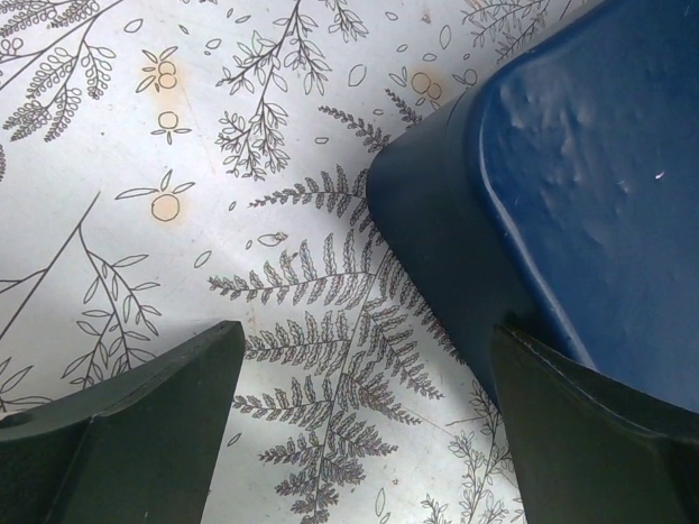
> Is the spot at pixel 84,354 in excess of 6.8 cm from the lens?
Yes.
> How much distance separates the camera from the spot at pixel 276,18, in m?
Close to 0.169 m.
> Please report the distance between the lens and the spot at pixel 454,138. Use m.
It's 0.126 m away.
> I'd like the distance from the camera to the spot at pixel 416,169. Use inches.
The camera is 5.6 in from the spot at pixel 416,169.
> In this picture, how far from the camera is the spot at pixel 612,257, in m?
0.130 m, roughly.
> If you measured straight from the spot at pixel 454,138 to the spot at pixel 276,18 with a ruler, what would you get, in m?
Estimated: 0.086 m.
